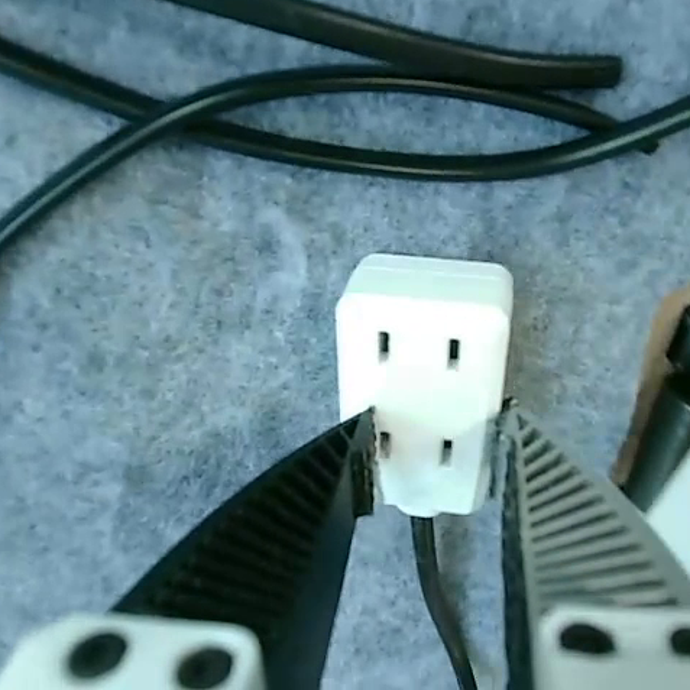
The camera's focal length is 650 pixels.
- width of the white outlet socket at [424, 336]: 3.4 cm
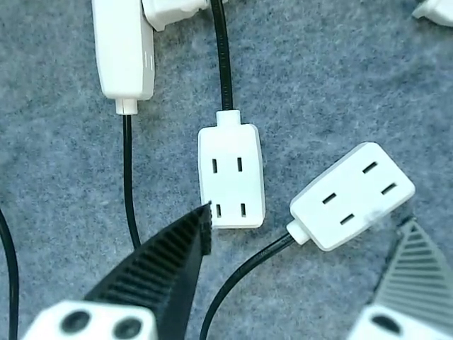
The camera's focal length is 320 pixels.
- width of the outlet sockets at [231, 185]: 3.3 cm
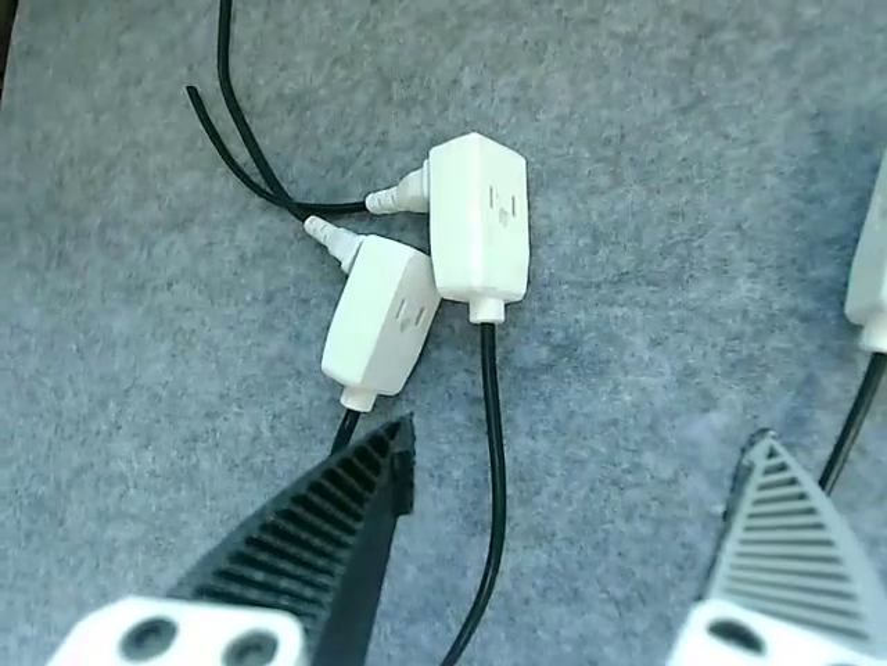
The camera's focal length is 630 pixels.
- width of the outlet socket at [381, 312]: 3.1 cm
